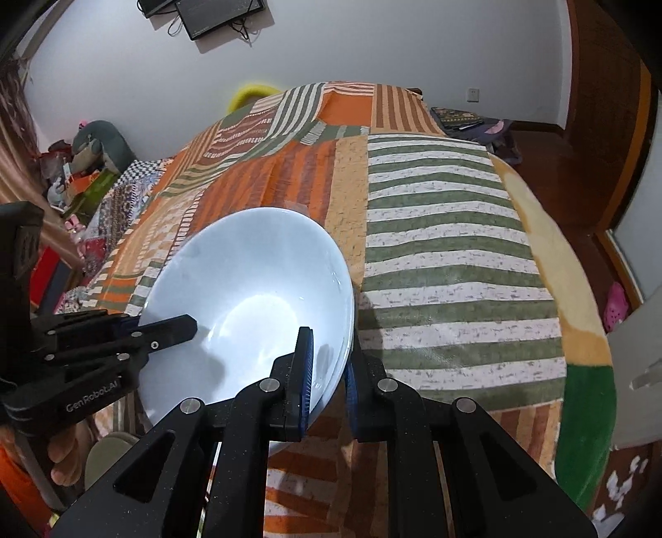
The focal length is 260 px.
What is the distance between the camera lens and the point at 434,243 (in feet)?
0.564

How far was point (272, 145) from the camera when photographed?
385 millimetres

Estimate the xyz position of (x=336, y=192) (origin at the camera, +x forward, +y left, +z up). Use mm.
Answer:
(237, -13, 80)

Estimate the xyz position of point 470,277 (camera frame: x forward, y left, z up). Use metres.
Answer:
(0.149, -0.096, -0.001)

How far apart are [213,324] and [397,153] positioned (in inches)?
9.45

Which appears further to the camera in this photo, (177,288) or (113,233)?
(113,233)

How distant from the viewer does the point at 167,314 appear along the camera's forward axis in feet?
0.509

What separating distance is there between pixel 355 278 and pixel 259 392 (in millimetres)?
120

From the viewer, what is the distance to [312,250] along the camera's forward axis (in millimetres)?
141

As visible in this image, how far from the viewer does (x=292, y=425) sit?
0.064 m

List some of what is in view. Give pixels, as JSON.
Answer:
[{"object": "greenish plate", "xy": [110, 455]}]

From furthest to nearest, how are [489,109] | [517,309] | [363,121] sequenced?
[489,109] → [363,121] → [517,309]

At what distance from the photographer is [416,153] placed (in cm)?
23.7

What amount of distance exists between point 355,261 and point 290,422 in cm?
13.8

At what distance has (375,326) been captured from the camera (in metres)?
0.153

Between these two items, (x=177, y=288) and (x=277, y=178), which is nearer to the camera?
(x=177, y=288)

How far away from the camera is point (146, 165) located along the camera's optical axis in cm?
76.0

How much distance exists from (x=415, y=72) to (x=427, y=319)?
1.500m
